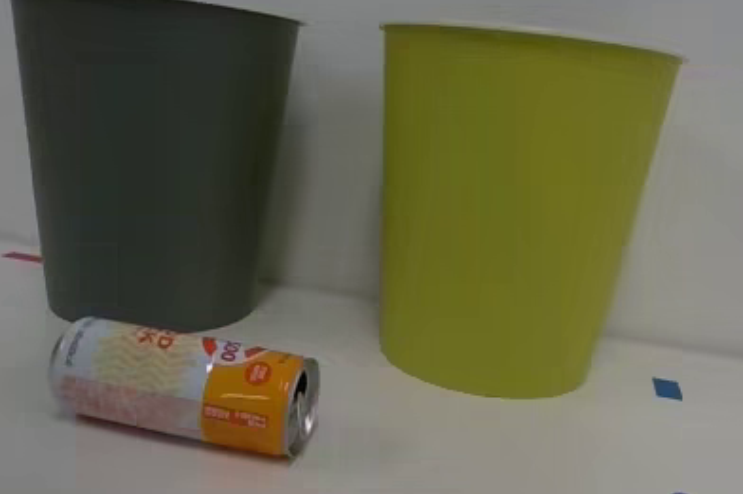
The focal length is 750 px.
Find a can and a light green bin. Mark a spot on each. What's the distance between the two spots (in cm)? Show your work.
Can: pixel (201, 388), depth: about 37.0 cm
Light green bin: pixel (512, 199), depth: about 45.2 cm
Difference in the image plane: about 19.7 cm
Depth difference = 45.2 - 37.0 = 8.2 cm
Total distance = sqrt(difference in the image plane^2 + depth difference^2) = sqrt(19.7^2 + 8.2^2) = 21.3 cm
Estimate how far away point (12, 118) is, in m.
0.68
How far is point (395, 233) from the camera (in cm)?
50.8
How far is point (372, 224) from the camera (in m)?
0.66
